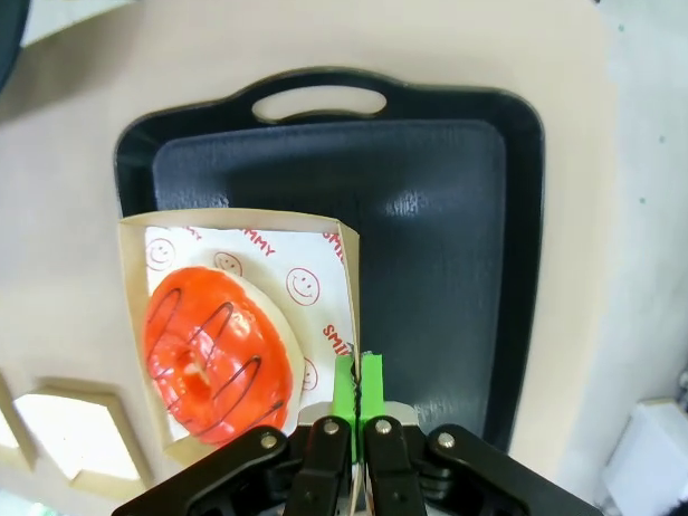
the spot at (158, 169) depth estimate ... 269 millimeters
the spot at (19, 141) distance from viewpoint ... 265 millimeters
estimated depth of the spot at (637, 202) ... 1108 millimeters
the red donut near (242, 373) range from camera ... 158 millimeters
